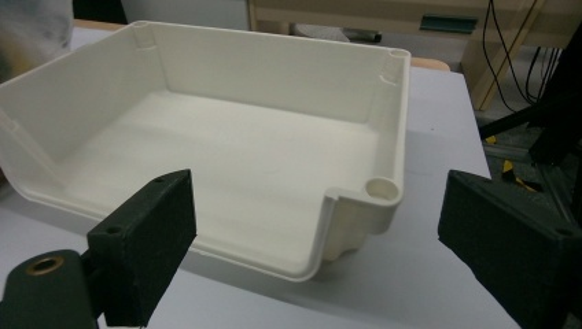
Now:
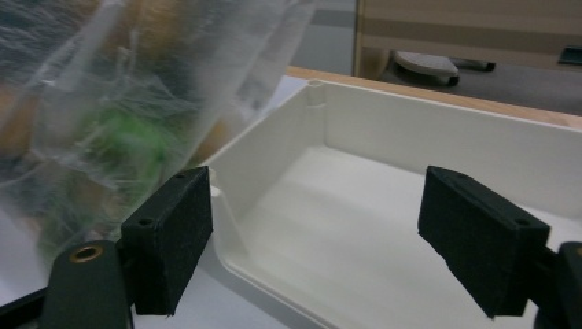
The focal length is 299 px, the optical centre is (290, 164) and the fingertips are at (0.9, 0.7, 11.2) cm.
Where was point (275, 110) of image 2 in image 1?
[87, 46]
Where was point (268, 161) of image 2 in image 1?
[90, 101]
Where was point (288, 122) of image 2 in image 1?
[112, 63]
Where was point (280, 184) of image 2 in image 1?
[114, 126]
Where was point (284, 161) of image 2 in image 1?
[117, 104]
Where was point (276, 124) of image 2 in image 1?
[93, 62]
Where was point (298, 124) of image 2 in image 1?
[128, 66]
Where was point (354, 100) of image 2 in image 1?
[183, 40]
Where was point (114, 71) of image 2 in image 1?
out of view
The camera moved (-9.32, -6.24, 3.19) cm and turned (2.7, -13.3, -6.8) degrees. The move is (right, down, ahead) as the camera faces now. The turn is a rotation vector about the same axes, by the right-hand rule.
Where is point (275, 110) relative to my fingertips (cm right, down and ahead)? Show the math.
In image 1: (87, 46)
Lens distortion: small
Corrected for the turn = (87, 46) rotated by (-2.7, 13.3, 6.8) degrees = (190, 57)
Disparity in x = 190 - 275 = -85 px
Pixels from centre = 190 - 290 = -100 px
Depth = (focal length * move right - pixels from centre * move ahead) / disparity = (299 * (-9.32) - (-100) * 3.19) / (-85) = (-2786.68 - (-319)) / (-85) = -2467.68 / (-85) = 29.0 cm
Right of the camera = (x - centre x) * depth / focal length = (275 - 290) * 29.0 / 299 = -1.5 cm
Down from the camera = (y - centre y) * depth / focal length = (110 - 164) * 29.0 / 299 = -5.2 cm
From the fingertips = (right, down, depth) - fingertips = (-1.5, -5.2, 29.0) - (0.9, 0.7, 11.2) = (-2.4, -5.9, 17.8) cm
Between the fingers? no
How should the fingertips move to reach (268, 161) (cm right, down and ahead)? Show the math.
In image 1: (90, 101)
Lens distortion: small
Corrected for the turn = (90, 101) rotated by (-2.7, 13.3, 6.8) degrees = (186, 105)
Disparity in x = 186 - 268 = -82 px
Pixels from centre = 186 - 290 = -104 px
Depth = (focal length * move right - pixels from centre * move ahead) / disparity = (299 * (-9.32) - (-104) * 3.19) / (-82) = (-2786.68 - (-331.76)) / (-82) = -2454.92 / (-82) = 29.9 cm
Right of the camera = (x - centre x) * depth / focal length = (268 - 290) * 29.9 / 299 = -2.2 cm
Down from the camera = (y - centre y) * depth / focal length = (161 - 164) * 29.9 / 299 = -0.3 cm
From the fingertips = (right, down, depth) - fingertips = (-2.2, -0.3, 29.9) - (0.9, 0.7, 11.2) = (-3.1, -1.0, 18.7) cm
Between the fingers? no
